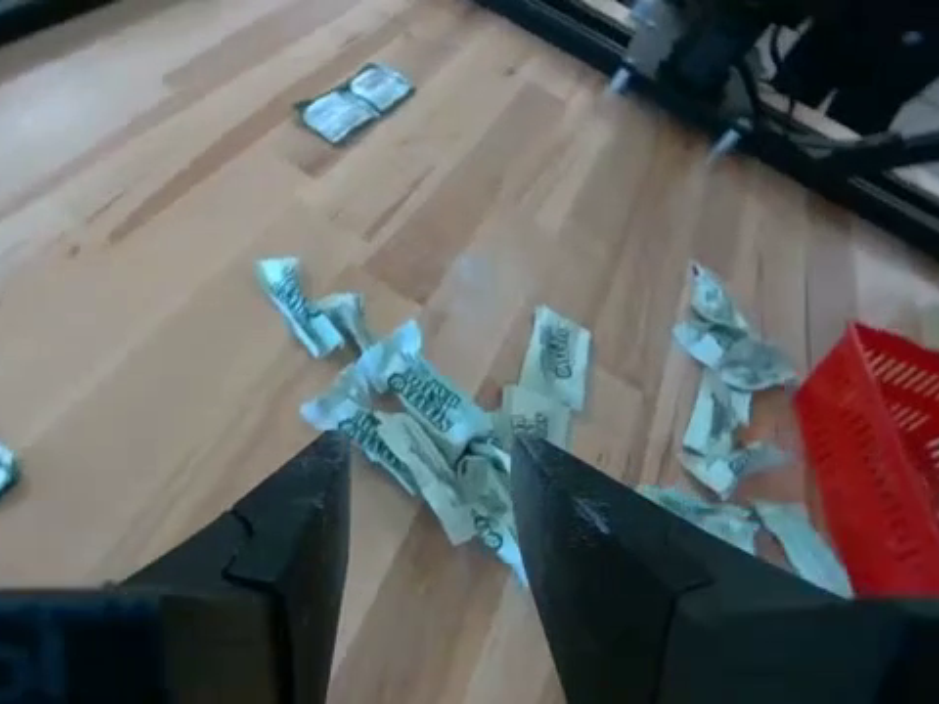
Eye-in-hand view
the red basket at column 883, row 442 ahead of fingertips along the gripper's pointing direction: 169 mm
sideways alignment to the red basket: 226 mm to the right
